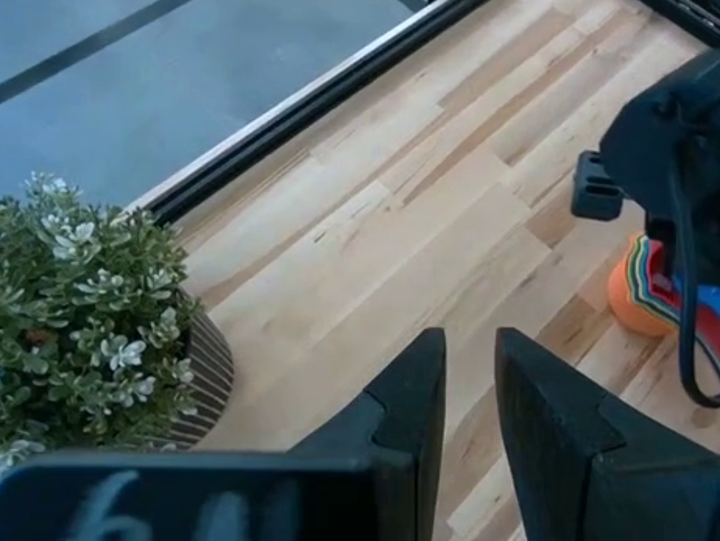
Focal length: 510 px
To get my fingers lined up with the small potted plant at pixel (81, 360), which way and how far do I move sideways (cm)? Approximately 18.3 cm to the left.
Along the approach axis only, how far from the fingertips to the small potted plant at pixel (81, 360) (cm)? It's 11.9 cm.
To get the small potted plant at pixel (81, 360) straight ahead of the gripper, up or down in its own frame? Go down.
